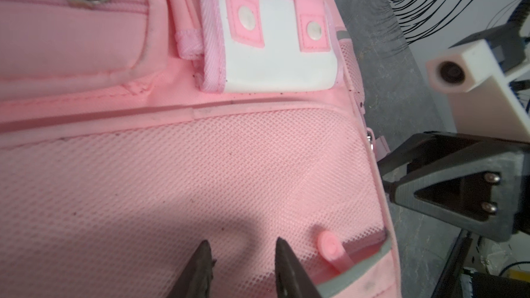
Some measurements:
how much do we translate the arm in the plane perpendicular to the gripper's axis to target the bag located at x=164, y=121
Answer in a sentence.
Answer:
Move 3.8 cm to the left and 4.9 cm up to align with the bag located at x=164, y=121.
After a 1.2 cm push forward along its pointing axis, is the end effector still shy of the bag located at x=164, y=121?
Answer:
yes
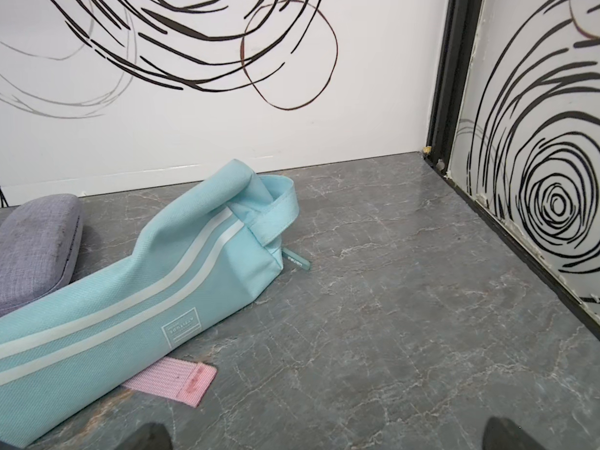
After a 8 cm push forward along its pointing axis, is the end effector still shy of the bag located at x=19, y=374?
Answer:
no
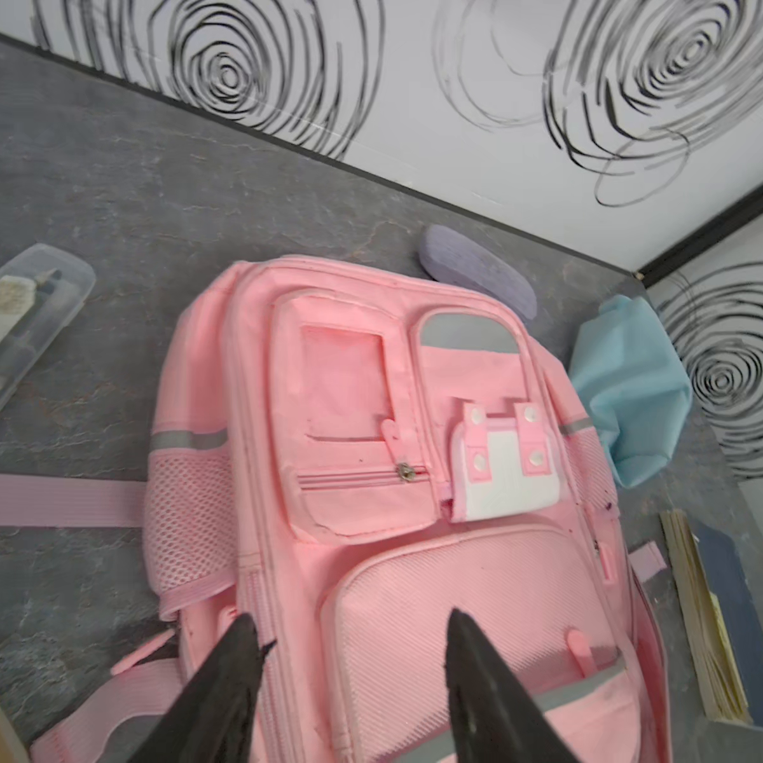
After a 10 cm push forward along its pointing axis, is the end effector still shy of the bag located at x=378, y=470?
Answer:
yes
